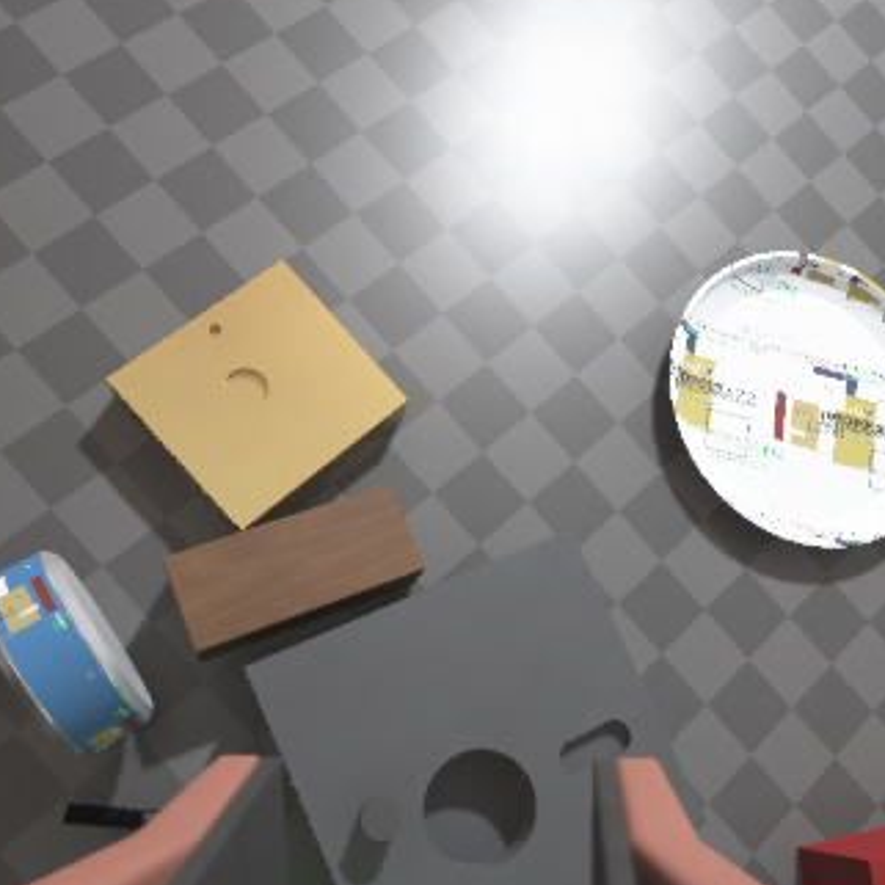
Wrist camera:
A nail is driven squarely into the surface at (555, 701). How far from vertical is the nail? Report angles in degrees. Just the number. 0
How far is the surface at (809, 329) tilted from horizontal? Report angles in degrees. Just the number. 0
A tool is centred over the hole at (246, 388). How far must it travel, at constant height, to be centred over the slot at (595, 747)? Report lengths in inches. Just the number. 9.3
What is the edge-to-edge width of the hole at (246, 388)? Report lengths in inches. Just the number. 0.8
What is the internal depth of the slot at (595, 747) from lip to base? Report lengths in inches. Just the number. 0.2
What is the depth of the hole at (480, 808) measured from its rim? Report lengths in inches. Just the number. 0.8
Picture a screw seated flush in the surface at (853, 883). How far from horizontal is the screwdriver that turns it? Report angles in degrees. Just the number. 0
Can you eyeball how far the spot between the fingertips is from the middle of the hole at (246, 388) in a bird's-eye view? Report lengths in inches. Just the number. 7.4
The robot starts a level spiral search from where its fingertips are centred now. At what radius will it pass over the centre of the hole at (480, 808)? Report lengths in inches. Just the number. 2.7
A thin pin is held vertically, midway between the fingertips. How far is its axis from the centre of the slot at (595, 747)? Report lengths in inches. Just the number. 4.7
